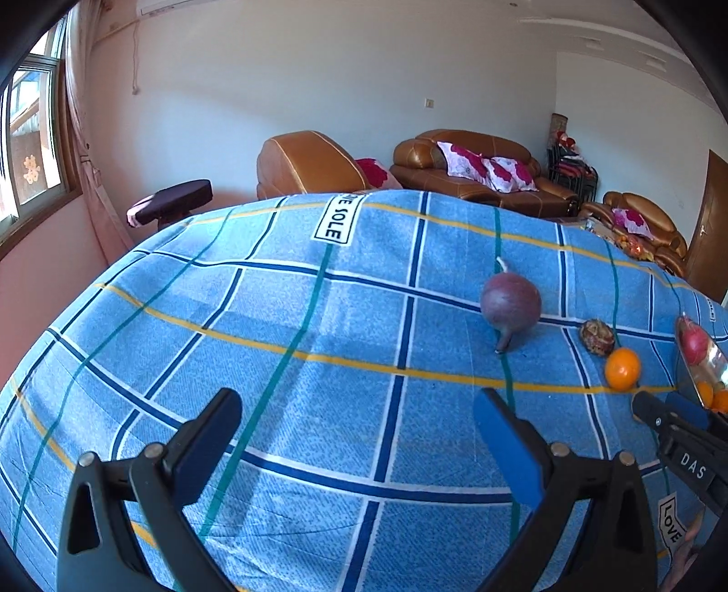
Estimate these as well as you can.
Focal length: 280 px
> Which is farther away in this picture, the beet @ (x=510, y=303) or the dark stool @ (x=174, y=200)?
the dark stool
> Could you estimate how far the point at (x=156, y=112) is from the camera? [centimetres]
124.9cm
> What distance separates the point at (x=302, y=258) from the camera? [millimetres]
239mm
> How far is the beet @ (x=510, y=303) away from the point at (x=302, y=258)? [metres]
0.176m
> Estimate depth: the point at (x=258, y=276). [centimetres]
23.8cm
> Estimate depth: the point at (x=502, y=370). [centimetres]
18.0cm
